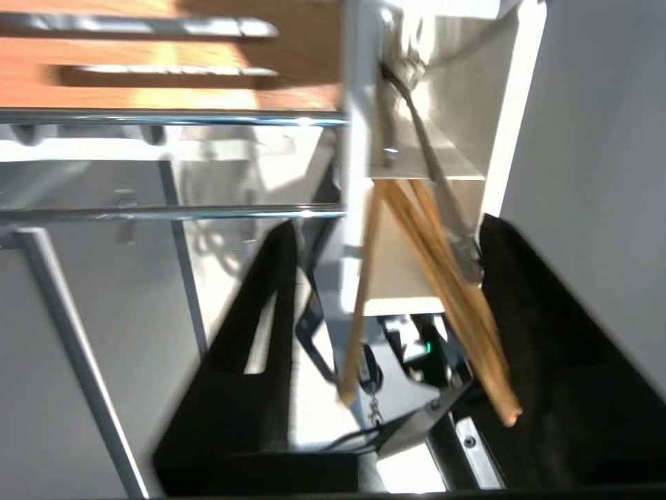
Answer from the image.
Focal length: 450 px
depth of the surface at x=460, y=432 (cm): 41.5
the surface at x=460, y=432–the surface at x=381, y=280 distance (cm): 24.1
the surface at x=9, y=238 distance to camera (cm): 36.5
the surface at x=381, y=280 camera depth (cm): 25.4
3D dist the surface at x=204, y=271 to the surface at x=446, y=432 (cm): 67.5
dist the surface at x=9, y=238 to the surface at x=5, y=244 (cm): 0.6
